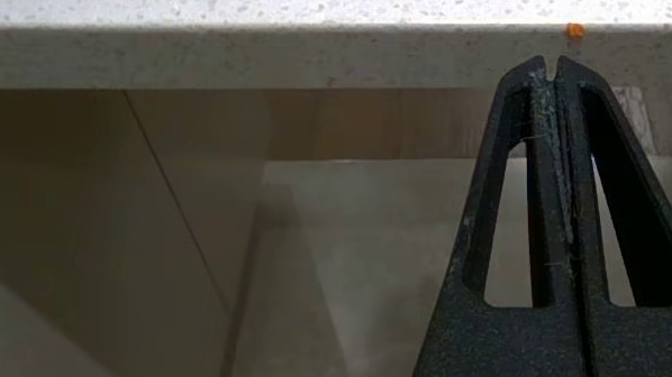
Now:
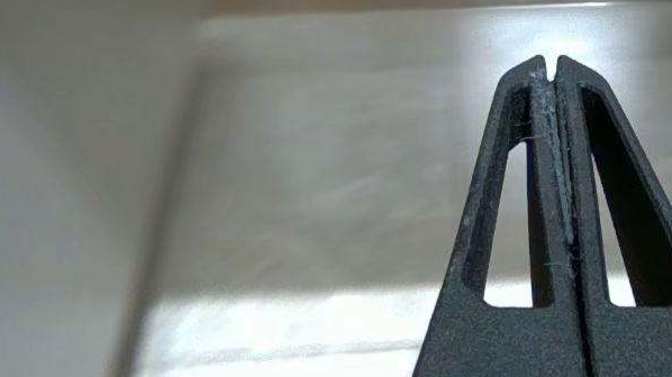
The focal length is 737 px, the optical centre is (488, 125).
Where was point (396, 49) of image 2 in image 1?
[433, 202]
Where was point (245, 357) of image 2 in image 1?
out of view
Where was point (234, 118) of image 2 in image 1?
[286, 273]
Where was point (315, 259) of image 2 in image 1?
out of view
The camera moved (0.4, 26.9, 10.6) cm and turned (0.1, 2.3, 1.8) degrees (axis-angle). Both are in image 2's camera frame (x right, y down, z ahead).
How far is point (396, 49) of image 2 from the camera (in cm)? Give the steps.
Same point in image 1: (433, 202)
Lens distortion: small
Without the rotation = (433, 202) rotated by (-0.1, -2.3, -1.8) degrees = (406, 206)
Shift in y = 206 − 49 = 157 px
Pixels from centre = 206 − 125 = 81 px
Depth = (focal length × move down − pixels from centre × move ahead) ÷ shift = (737 × 26.9 − 81 × 10.6) ÷ 157 = (19825.3 − 858.6) ÷ 157 = 18966.7 ÷ 157 = 120.8 cm
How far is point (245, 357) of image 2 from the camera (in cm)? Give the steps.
Same point in image 1: out of view, so can't triangulate
Estimated depth ≈ 84.0 cm
